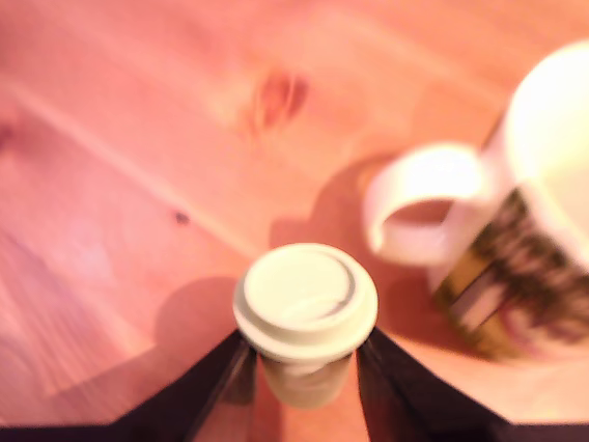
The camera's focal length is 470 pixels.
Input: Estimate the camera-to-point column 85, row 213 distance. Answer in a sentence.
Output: In camera coordinates, point column 85, row 213 has a depth of 19 cm.
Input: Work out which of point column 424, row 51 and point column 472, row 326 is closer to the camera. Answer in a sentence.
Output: Comparing point column 424, row 51 and point column 472, row 326, the smaller distance from the camera belongs to point column 472, row 326.
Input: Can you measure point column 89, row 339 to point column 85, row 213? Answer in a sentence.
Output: Measured point to point, point column 89, row 339 and point column 85, row 213 are 5 cm apart.
